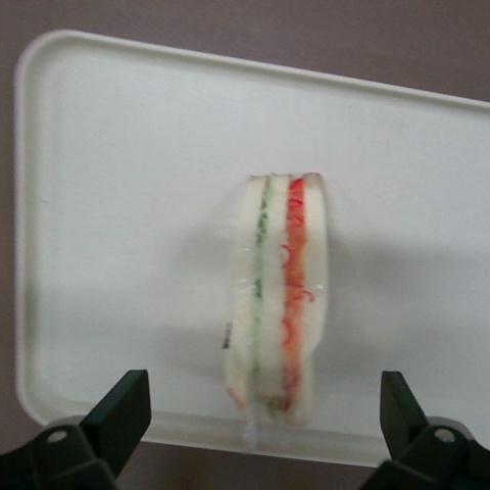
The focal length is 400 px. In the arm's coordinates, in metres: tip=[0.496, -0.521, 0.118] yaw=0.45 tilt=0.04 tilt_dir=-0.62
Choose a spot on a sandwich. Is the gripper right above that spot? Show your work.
Sandwich: at (276, 296)
Spot straight below the gripper: (272, 334)
Error right in the image: about 0.002 m
Error up in the image: about 0.018 m
Image right, in the arm's axes = (cos(yaw), sin(yaw)) = (cos(0.45), sin(0.45)) = (0.900, 0.435)
Image up, in the arm's axes = (-sin(yaw), cos(yaw)) = (-0.435, 0.900)
Move = error right * image right + error up * image up = 0.002 * (0.900, 0.435) + 0.018 * (-0.435, 0.900) = (-0.006, 0.017) m
Goal = tip + move = (0.496, -0.521) + (-0.006, 0.017) = (0.490, -0.504) m
Distance to move = sqrt((-0.006)^2 + 0.017^2) = 0.018 m
Lined up (within 0.02 m)? 0.018 < 0.02, so yes
